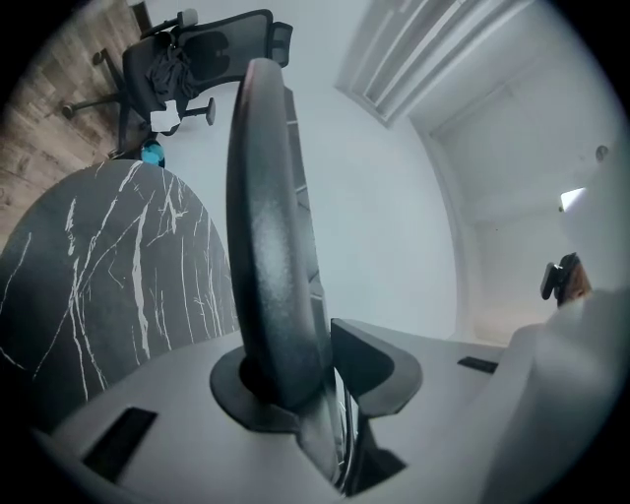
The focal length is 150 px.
[request] Determine whether the spot at pixel (x=216, y=202) is positioned at a distance of less than 50 centimetres from the camera. Answer yes or no.
[reply] No
[request] The spot at pixel (x=354, y=182) and the spot at pixel (x=216, y=202): distance in cm? No need to be exact. Don't use digits.
[reply] Eighty-four centimetres
[request] Distance from camera to the spot at pixel (x=354, y=182): does it exceed 40 centimetres? Answer yes or no.
[reply] Yes
[request] The spot at pixel (x=359, y=178) — depth in cm? No need to be exact. Don't use digits.
[reply] Ninety-two centimetres
[request] Is the spot at pixel (x=212, y=184) or the spot at pixel (x=415, y=133) the nearer one?
[reply] The spot at pixel (x=212, y=184)
[request] dist the spot at pixel (x=421, y=332) to the spot at pixel (x=212, y=184) in cm? No need to be exact. Don't use digits.
[reply] One hundred seventy-six centimetres
[request] Along the viewing direction, how far away is the spot at pixel (x=421, y=332) in cm? No need to be exact. Don't use digits.
[reply] Ninety-three centimetres
